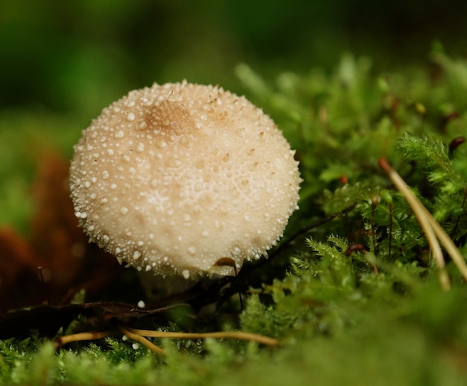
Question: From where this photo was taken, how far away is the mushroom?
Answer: 114 millimetres

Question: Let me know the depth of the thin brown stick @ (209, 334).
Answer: 115 millimetres

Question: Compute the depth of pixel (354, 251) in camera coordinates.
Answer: 121 millimetres

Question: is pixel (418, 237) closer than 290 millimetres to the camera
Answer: Yes

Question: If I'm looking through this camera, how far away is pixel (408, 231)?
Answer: 122 millimetres

